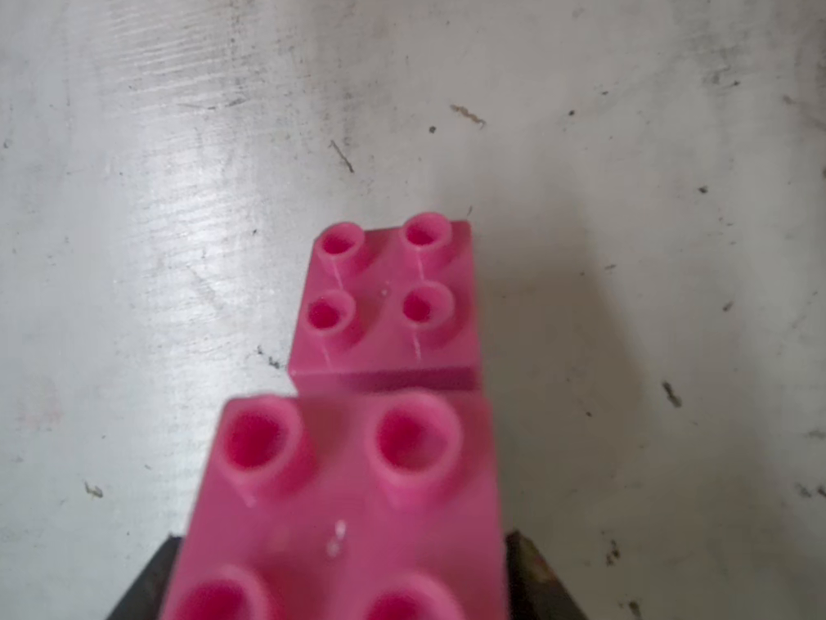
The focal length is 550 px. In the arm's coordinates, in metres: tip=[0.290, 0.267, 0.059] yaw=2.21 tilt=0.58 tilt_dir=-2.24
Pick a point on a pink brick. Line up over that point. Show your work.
Pink brick: pixel (388, 312)
Spot straight below the gripper: (386, 485)
Error right in the picture ≈ 0.007 m
Error up in the picture ≈ 0.042 m
Picture right, in the arm's axes = (cos(yaw), sin(yaw)) = (cos(2.21), sin(2.21)) = (-0.597, 0.803)
Picture up, in the arm's axes = (-sin(yaw), cos(yaw)) = (-0.803, -0.597)
Move = error right * picture right + error up * picture up = 0.007 * (-0.597, 0.803) + 0.042 * (-0.803, -0.597) = (-0.038, -0.019) m
Goal = tip + move = (0.290, 0.267) + (-0.038, -0.019) = (0.252, 0.248) m
Distance to move = sqrt((-0.038)^2 + (-0.019)^2) = 0.042 m
Already lined up (within 0.02 m)? 0.042 >= 0.02, so no
